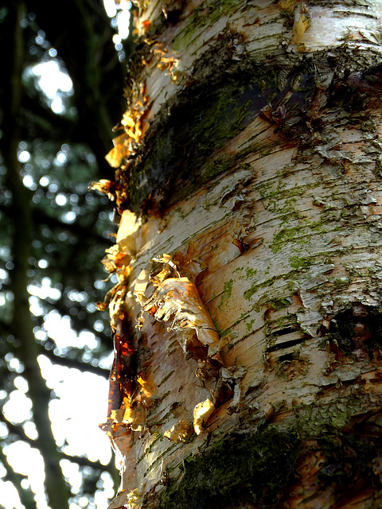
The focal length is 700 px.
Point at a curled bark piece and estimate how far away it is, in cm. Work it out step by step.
Pixel: (184, 313)
Edges: (159, 284), (220, 361)
Size in pixels = sqrt((220 - 159)**2 + (361 - 284)**2) = 98 px
Actual size ~ 8.0 cm
Distance from the camera = focal length * actual size / size in pixels = 700 * 8.0 / 98 = 57.1 cm
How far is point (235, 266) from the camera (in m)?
0.568
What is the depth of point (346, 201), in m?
0.558
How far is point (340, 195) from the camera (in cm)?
56.3
